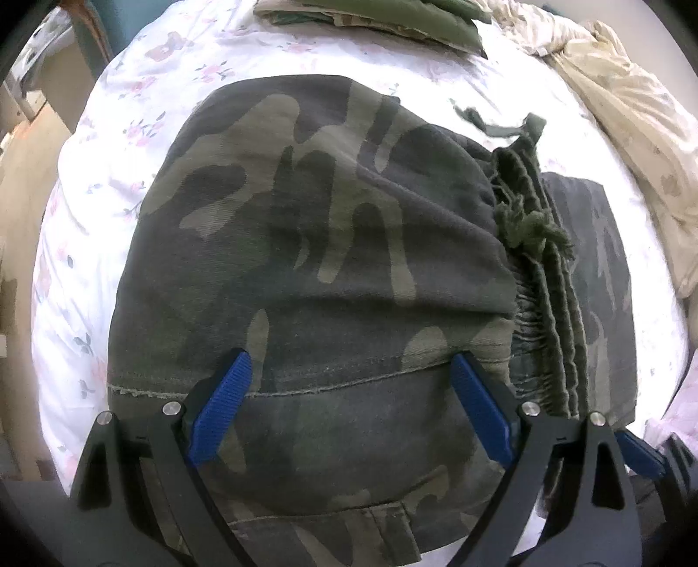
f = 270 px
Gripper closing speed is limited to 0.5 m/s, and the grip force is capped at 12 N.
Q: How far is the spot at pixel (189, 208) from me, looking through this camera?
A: 9.9 cm.
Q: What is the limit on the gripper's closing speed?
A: The gripper's closing speed is limited to 0.5 m/s.
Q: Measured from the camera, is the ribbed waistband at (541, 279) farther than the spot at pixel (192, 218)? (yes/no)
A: Yes.
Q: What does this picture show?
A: Dark gripper fingers with blue pads are positioned over a folded camouflage garment lying on a white floral sheet, with other fabric nearby.
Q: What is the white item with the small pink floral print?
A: A floral cloth or bedsheet
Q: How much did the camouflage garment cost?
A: The photo can't show what the garment cost.
